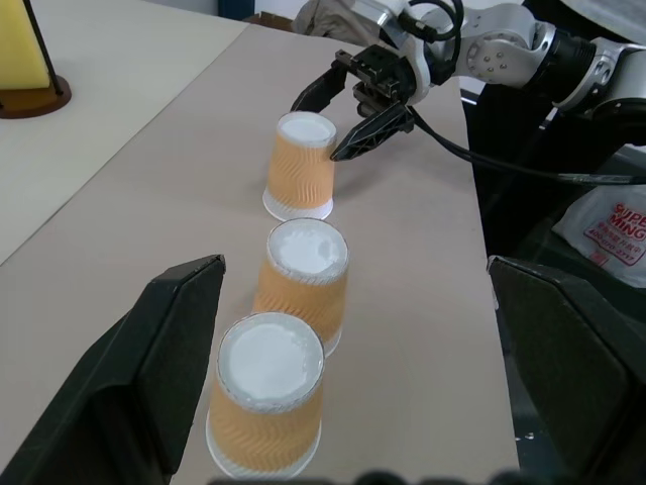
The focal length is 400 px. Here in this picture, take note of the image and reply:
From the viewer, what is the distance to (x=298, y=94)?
0.556 meters

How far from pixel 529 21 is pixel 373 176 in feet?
0.656

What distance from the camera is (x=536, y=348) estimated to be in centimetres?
8.1

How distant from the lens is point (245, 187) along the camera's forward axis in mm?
399

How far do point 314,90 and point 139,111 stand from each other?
0.223 meters

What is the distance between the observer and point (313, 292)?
0.229 meters

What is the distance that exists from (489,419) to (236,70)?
21.51 inches

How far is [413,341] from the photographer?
0.300m

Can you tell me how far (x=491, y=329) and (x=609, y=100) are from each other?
24.1 cm

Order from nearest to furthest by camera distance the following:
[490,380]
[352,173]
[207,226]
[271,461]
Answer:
[271,461]
[490,380]
[207,226]
[352,173]

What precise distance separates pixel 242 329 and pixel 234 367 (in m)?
0.019

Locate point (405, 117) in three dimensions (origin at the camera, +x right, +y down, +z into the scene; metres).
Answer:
(0.072, -0.110, 0.351)

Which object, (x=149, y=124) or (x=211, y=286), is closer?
(x=211, y=286)

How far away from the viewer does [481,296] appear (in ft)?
1.122

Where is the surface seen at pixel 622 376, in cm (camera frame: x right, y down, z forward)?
(4.6, 2.0, 6.0)

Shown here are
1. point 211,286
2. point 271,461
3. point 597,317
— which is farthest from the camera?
point 271,461

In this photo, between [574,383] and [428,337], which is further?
[428,337]

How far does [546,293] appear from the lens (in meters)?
0.077

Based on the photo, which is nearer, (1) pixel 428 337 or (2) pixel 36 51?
(1) pixel 428 337

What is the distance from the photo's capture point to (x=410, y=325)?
310 mm

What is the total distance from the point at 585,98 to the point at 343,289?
0.311m

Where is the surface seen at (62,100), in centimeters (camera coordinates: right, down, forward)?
(-29.9, -16.3, 45.1)

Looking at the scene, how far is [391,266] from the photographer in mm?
353
